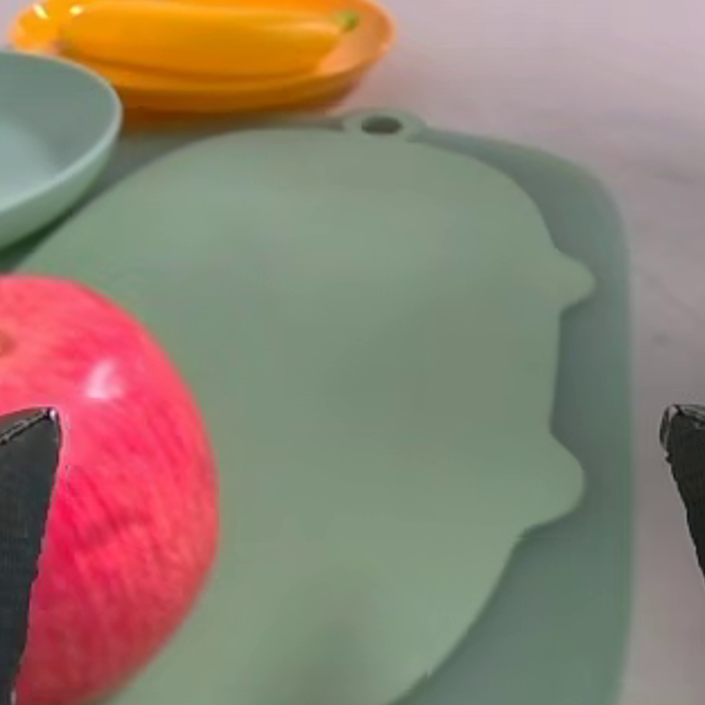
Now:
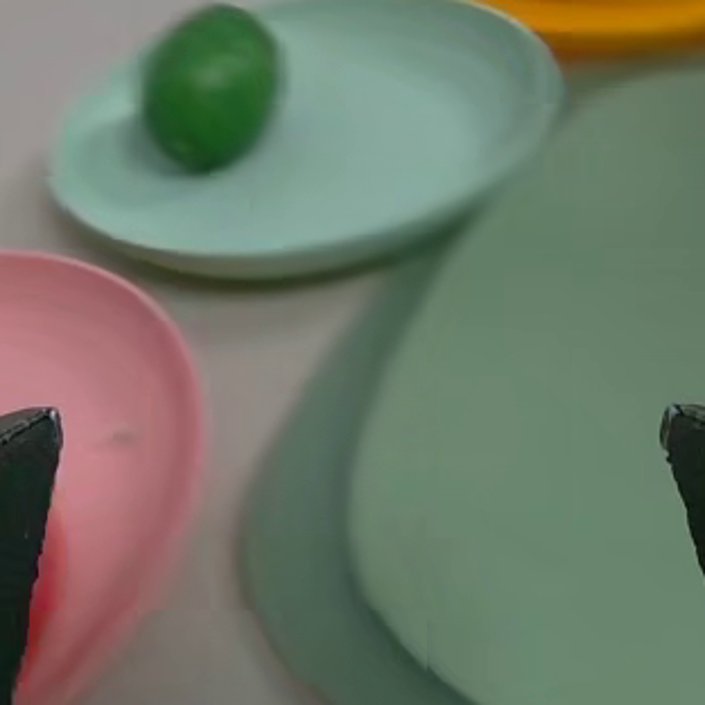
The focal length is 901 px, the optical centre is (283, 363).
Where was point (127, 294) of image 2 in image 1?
out of view
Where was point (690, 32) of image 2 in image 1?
[264, 99]
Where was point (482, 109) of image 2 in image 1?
[60, 153]
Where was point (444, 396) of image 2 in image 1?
out of view
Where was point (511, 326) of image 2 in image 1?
hidden
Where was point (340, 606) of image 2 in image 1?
out of view
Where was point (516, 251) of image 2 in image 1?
[66, 273]
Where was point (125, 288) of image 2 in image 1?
out of view
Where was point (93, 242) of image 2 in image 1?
out of view
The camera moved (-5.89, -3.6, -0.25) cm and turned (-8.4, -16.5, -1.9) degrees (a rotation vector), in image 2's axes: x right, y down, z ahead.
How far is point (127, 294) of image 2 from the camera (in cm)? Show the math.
In image 1: out of view, so can't triangulate
Depth ≈ 27.5 cm
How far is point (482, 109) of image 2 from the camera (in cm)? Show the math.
In image 1: (60, 153)
Lens distortion: small
Corrected for the turn = (60, 153) rotated by (8.4, 16.5, 1.9) degrees = (330, 12)
Disparity in x = 330 − 482 = -152 px
Pixels from centre = 330 − 283 = 47 px
Depth = (focal length × move right − pixels from centre × move ahead) / disparity = (901 × (-5.89) − 47 × (-0.25)) / (-152) = (-5306.89 − (-11.75)) / (-152) = -5295.14 / (-152) = 34.8 cm
